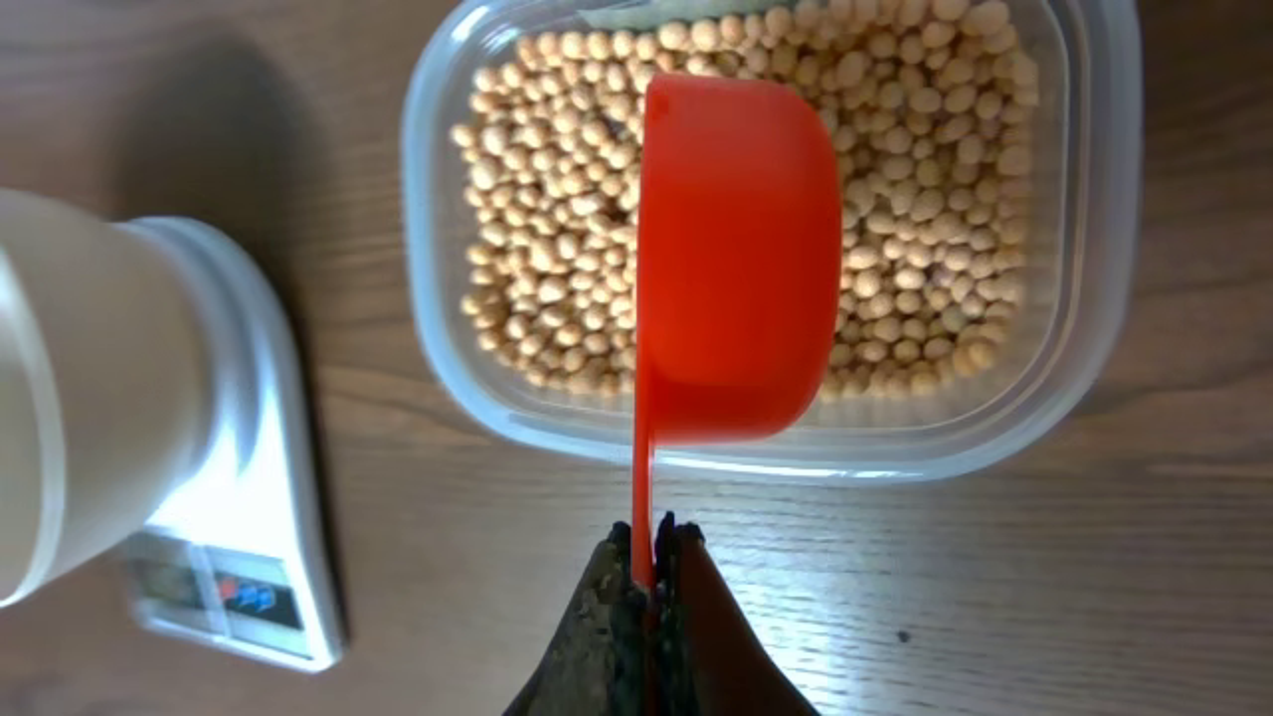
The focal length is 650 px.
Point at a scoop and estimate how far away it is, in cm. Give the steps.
Location: (740, 176)
Endpoints: (637, 330), (832, 336)
Span in the image = √((832 - 637)² + (336 - 330)²) = 195 px
Real span ≈ 3.0 cm
Distance from the camera = focal length · real span / span in the image = 650 · 3.0 / 195 = 10.0 cm
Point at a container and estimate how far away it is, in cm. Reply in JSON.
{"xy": [864, 438], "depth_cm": 14.3}
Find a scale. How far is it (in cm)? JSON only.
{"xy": [231, 589], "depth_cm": 32.2}
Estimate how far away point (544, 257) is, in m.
0.176
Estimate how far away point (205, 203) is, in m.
0.317
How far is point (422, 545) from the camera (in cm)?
28.8
